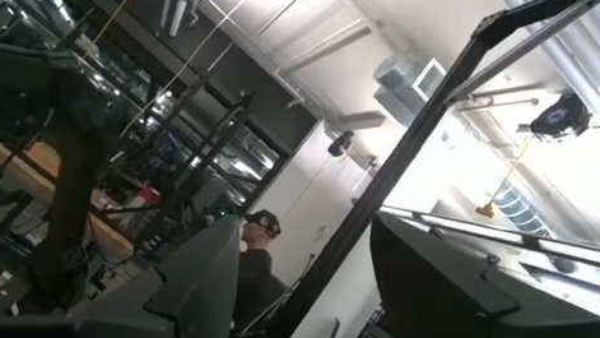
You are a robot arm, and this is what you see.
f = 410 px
Prompt: Verify: the spot at (21,1) has smaller depth from the camera than the spot at (552,135).
Response: No.

Prompt: depth from camera for the spot at (515,225)
Give it in meters.
Response: 3.71

Prompt: depth of the spot at (196,334)
Give it in meters.
Response: 0.07

Prompt: Estimate the distance from the camera to the spot at (531,78). Give it in meters.
Response: 2.89

Prompt: From where this photo was taken, how far away is the spot at (77,103)? Give it in meters.
Response: 0.46

Prompt: If I'm looking through this camera, how far away is the spot at (378,126)? Give it in meters.
Response: 4.38

Prompt: What is the distance between the spot at (552,135) and the spot at (196,334), measured point to point? Give it in meters.
Response: 3.13

